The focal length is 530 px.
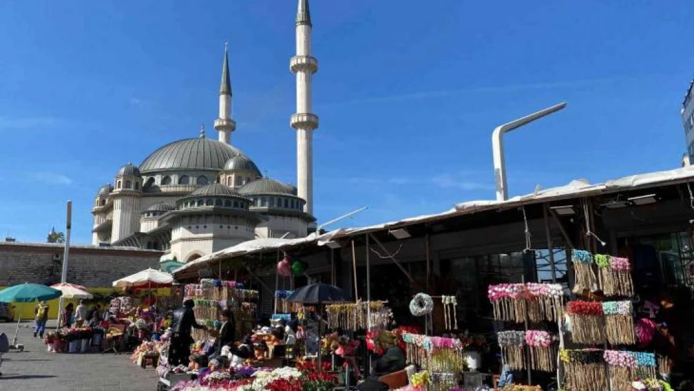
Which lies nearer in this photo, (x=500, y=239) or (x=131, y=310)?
(x=500, y=239)

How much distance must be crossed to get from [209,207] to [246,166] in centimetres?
1412

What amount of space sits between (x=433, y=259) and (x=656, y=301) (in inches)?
160

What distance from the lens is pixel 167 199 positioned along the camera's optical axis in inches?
2132

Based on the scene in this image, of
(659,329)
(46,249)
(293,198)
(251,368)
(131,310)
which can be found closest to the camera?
(659,329)

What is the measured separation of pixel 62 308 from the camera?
66.3 feet

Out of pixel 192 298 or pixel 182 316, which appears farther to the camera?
pixel 192 298

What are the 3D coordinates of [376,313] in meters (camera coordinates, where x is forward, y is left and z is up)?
(8.00, -0.44, -1.77)

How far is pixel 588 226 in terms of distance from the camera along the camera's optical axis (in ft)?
19.0

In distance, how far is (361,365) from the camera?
9406mm

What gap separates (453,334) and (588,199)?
3056 millimetres

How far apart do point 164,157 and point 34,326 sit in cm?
3522

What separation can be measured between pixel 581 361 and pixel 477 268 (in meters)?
3.94

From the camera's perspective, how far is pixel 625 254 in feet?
22.4

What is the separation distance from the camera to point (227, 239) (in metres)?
41.7

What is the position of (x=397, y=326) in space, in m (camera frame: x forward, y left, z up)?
(9.18, -0.88, -2.26)

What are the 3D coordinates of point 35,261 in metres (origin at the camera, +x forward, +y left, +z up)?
(35.75, 20.93, -4.45)

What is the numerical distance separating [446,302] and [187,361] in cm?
461

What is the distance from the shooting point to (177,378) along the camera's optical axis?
7906 mm

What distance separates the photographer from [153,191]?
5541 centimetres

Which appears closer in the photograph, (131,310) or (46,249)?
(131,310)

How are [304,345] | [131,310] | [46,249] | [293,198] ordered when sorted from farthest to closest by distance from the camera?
[293,198], [46,249], [131,310], [304,345]

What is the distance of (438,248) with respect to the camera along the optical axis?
966cm
